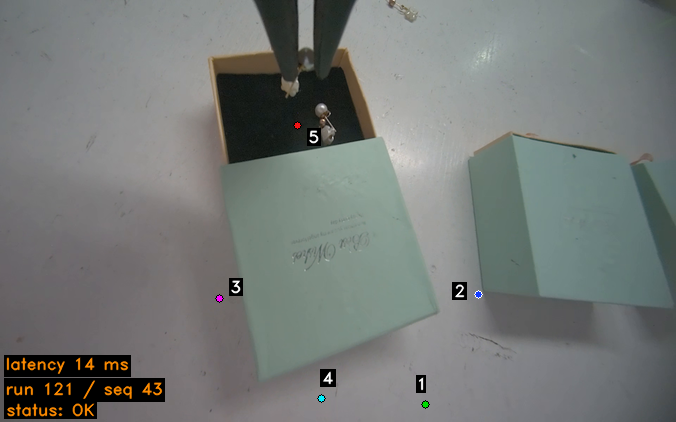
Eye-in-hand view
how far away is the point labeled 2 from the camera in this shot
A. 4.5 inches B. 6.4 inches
B
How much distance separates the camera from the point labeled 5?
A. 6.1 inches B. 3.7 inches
A
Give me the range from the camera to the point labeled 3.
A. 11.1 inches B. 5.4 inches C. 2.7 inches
B
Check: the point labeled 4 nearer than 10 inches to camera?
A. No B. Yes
B
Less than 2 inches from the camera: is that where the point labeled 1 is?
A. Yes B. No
B
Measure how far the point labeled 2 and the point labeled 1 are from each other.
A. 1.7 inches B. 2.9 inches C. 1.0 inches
B
